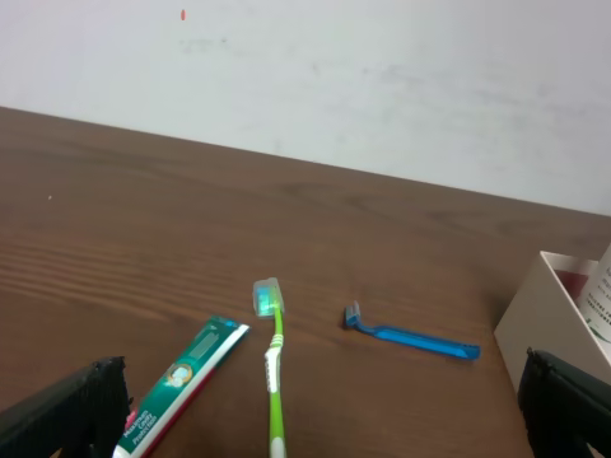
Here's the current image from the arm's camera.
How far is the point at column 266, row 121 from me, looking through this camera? 58.6 cm
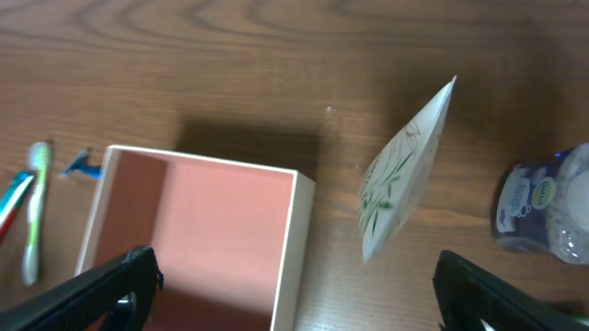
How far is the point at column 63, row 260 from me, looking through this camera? 38.6 cm
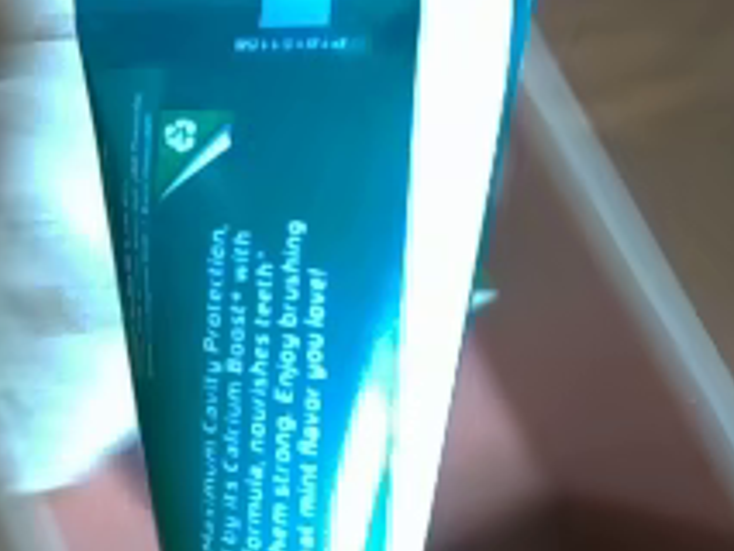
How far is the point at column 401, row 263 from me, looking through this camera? 7.1 cm
